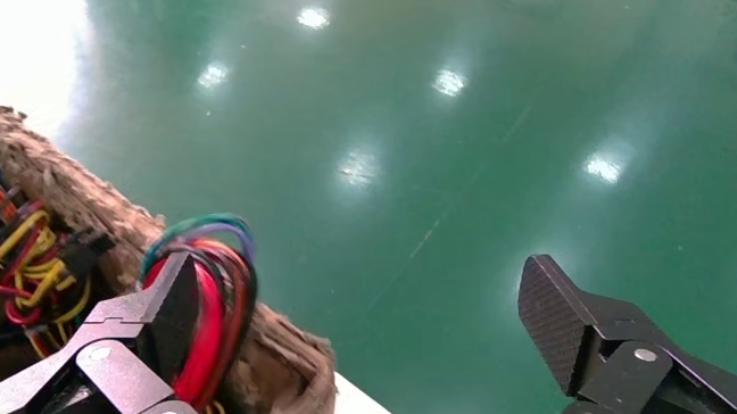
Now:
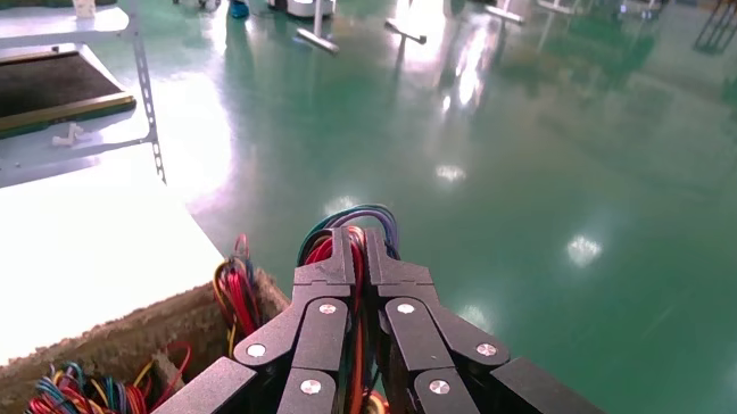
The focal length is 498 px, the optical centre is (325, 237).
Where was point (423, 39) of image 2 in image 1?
out of view
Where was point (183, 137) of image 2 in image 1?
out of view
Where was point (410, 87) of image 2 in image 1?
out of view
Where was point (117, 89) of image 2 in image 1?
out of view
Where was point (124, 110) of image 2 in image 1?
out of view
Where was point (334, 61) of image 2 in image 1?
out of view
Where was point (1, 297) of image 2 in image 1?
out of view
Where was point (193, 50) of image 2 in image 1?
out of view
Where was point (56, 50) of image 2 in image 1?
out of view
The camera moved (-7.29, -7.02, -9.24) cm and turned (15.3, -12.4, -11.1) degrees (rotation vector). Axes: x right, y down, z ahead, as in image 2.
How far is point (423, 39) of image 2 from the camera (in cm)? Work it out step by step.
In image 1: out of view, so can't triangulate
Depth by eye ≈ 402.9 cm
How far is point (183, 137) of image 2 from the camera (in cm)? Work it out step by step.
In image 1: out of view, so can't triangulate
Depth by eye ≈ 253.8 cm
